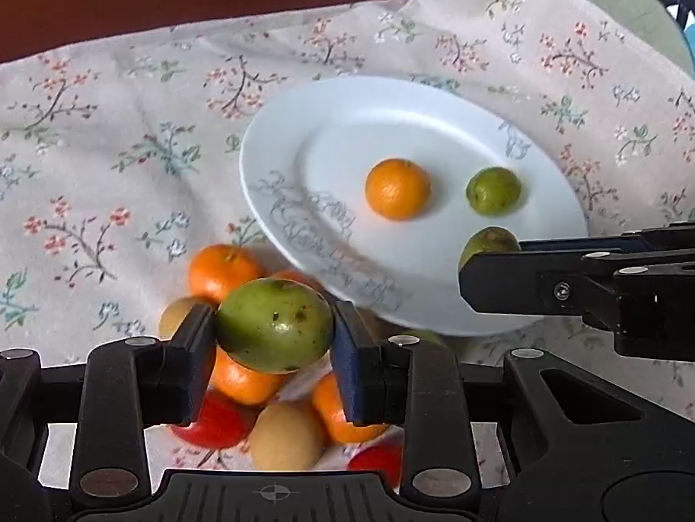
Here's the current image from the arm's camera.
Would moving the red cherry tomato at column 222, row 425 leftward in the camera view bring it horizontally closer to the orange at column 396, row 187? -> no
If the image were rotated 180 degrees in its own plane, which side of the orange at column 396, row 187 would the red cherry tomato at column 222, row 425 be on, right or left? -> right
